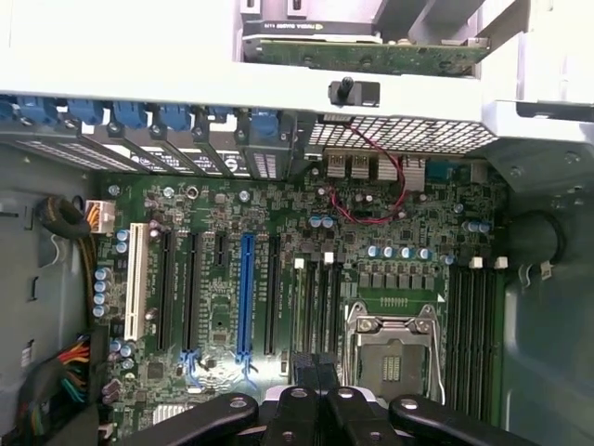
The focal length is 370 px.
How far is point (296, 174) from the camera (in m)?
0.291
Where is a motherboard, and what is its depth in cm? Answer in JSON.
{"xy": [227, 276], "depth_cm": 28.6}
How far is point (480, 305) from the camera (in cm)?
29.1
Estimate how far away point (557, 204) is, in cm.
24.5
